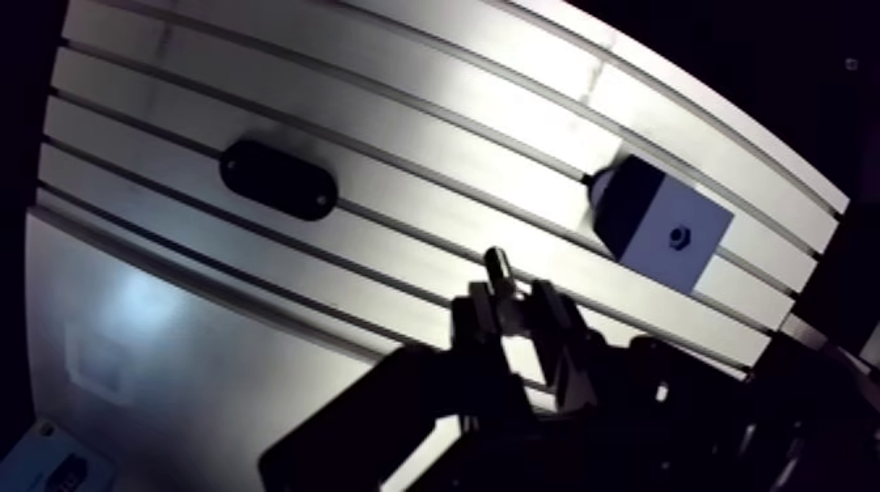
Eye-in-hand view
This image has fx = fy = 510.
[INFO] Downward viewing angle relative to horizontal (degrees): 71
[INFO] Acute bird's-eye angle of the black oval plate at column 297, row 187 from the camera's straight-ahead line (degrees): 61
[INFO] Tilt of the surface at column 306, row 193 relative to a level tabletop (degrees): 19
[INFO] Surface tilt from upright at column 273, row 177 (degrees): 55
